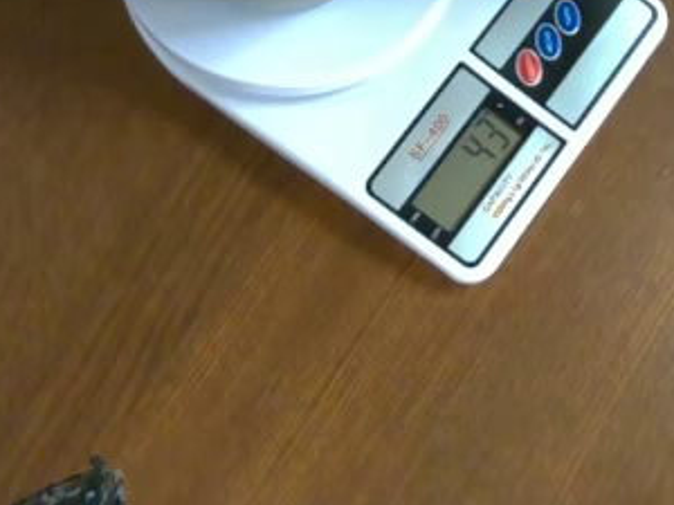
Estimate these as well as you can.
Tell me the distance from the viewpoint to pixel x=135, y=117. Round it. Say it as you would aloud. thirty-four centimetres
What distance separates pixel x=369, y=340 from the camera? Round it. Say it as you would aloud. thirty-one centimetres
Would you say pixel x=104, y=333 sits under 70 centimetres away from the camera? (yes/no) yes
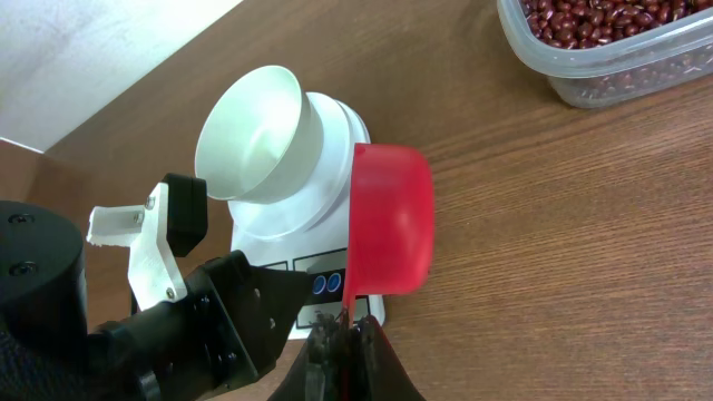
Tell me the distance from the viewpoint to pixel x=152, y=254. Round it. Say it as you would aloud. twenty centimetres
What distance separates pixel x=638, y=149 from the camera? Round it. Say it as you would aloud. twenty-two centimetres
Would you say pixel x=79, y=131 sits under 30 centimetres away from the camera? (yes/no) no
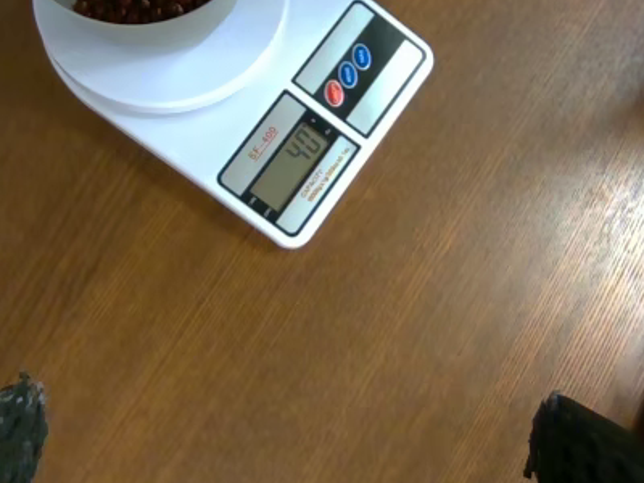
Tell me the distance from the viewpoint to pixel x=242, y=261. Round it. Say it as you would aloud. thirty centimetres
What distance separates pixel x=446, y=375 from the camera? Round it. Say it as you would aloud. thirty-one centimetres
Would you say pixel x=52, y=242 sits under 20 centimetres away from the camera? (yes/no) no
